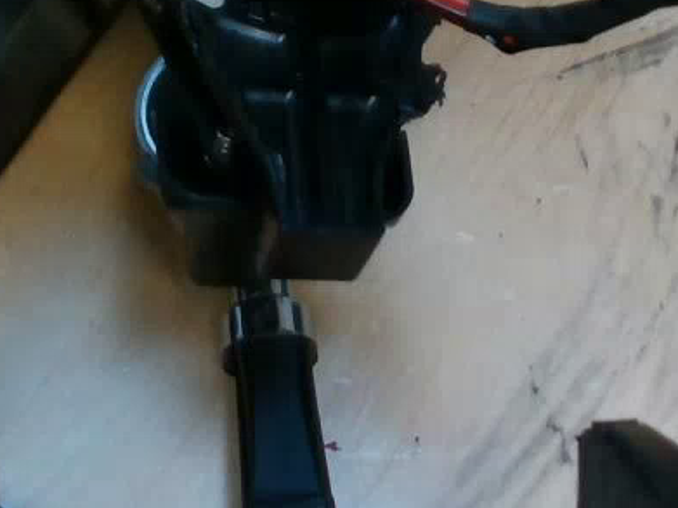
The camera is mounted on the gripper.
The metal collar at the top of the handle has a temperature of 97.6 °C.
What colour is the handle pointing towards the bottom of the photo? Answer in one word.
Black
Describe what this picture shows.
A dark gripper is over a round, metal-rimmed object with a long handle, which looks like a coffee portafilter, on a pale, marked surface.
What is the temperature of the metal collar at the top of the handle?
The metal collar's temperature is 97.6 °C.
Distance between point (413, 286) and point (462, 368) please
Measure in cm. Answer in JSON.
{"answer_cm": 2.8}
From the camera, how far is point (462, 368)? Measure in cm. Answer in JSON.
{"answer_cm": 30.1}
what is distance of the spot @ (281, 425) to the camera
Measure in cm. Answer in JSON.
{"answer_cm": 26.2}
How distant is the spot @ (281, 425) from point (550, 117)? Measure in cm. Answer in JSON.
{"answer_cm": 14.2}
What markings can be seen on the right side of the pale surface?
It has dark streaks and scuff marks on it.
